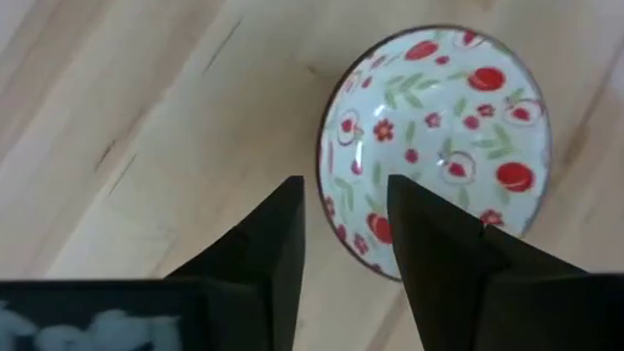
In this picture, the top patterned bowl seen at (x=434, y=117) is left of the gripper or right?

right

how much further forward from the jaw tips to the top patterned bowl seen at (x=434, y=117)
A rough figure will do.

0.12 m

